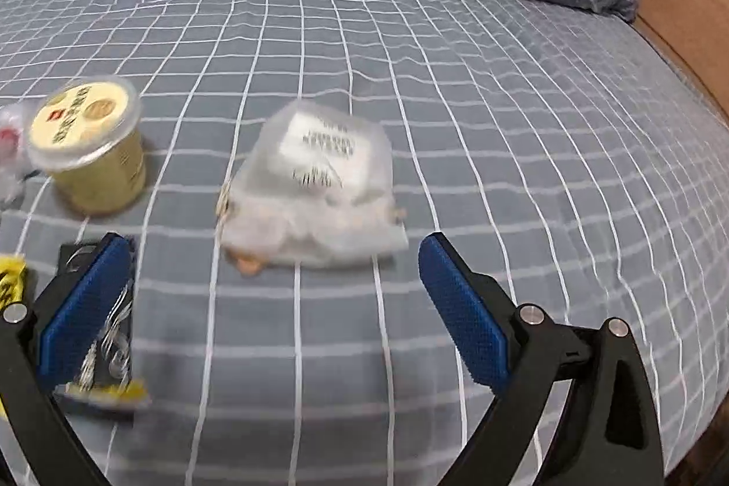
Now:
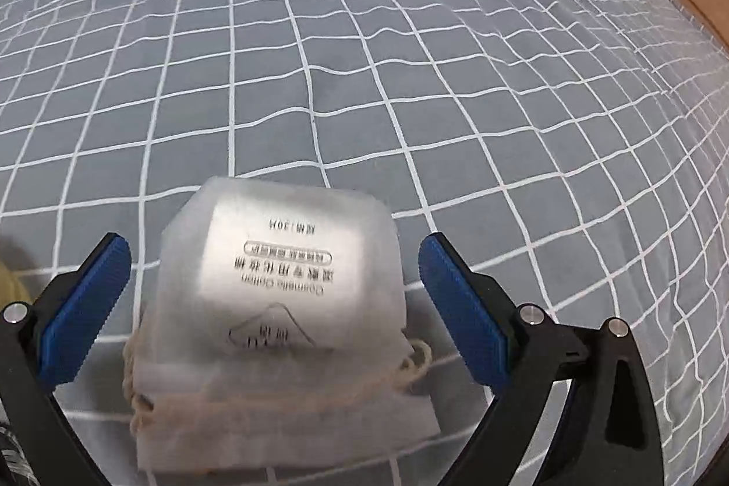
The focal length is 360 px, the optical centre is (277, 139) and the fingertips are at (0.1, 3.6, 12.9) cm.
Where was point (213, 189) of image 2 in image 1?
[294, 106]
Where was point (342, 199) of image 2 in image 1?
[363, 121]
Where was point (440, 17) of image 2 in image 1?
[448, 57]
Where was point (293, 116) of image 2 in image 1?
[339, 94]
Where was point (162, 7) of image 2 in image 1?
[252, 20]
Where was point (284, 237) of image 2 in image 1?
[330, 131]
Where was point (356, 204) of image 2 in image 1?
[370, 124]
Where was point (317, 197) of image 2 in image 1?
[351, 119]
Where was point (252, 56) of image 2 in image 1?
[316, 60]
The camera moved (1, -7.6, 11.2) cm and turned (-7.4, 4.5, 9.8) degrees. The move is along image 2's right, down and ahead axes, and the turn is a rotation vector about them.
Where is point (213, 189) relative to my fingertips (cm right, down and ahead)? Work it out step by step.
Match in image 1: (294, 106)
Lens distortion: small
Without the rotation = (294, 106) rotated by (7.4, -4.5, -9.8) degrees = (256, 58)
Parallax in y = 58 - 189 = -131 px
Pixels from centre = 58 - 139 = -81 px
Depth = (focal length * move down - pixels from centre * move ahead) / parallax = (360 * (-7.6) - (-81) * 11.2) / (-131) = (-2736 - (-907.2)) / (-131) = -1828.8 / (-131) = 14.0 cm
Right of the camera = (x - centre x) * depth / focal length = (213 - 277) * 14.0 / 360 = -2.5 cm
Down from the camera = (y - centre y) * depth / focal length = (189 - 139) * 14.0 / 360 = 1.9 cm
From the fingertips = (right, down, depth) - fingertips = (-2.5, 1.9, 14.0) - (0.1, 3.6, 12.9) = (-2.6, -1.7, 1.1) cm
If I closed now, would that point be between the fingertips? maybe
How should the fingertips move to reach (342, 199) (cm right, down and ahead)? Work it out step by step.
Match in image 1: (363, 121)
Lens distortion: small
Without the rotation = (363, 121) rotated by (7.4, -4.5, -9.8) degrees = (327, 63)
Parallax in y = 63 - 199 = -136 px
Pixels from centre = 63 - 139 = -76 px
Depth = (focal length * move down - pixels from centre * move ahead) / parallax = (360 * (-7.6) - (-76) * 11.2) / (-136) = (-2736 - (-851.2)) / (-136) = -1884.8 / (-136) = 13.9 cm
Right of the camera = (x - centre x) * depth / focal length = (342 - 277) * 13.9 / 360 = 2.5 cm
Down from the camera = (y - centre y) * depth / focal length = (199 - 139) * 13.9 / 360 = 2.3 cm
From the fingertips = (right, down, depth) - fingertips = (2.5, 2.3, 13.9) - (0.1, 3.6, 12.9) = (2.4, -1.3, 1.0) cm
If I closed now, would that point be between the fingertips? maybe
